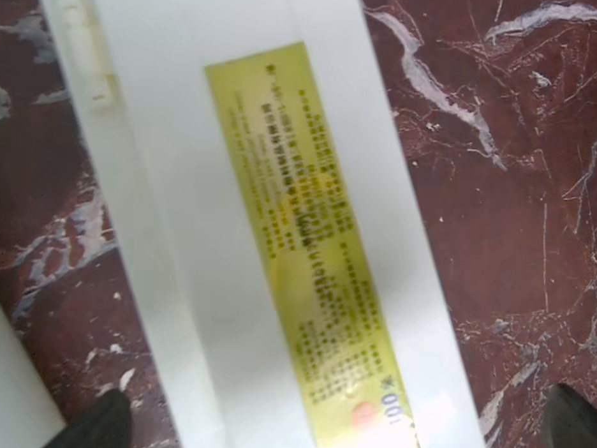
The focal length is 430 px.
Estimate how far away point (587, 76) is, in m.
0.279
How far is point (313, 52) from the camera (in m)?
0.129
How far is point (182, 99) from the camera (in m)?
0.117
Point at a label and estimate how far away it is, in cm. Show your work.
Pixel: (267, 100)
Endpoints: (280, 319), (375, 292)
Apparent size = sqrt((375 - 280)^2 + (319 - 292)^2) = 99 px
Real size ≈ 2.9 cm
Distance from the camera = focal length * real size / apparent size = 430 * 2.9 / 99 = 12.6 cm
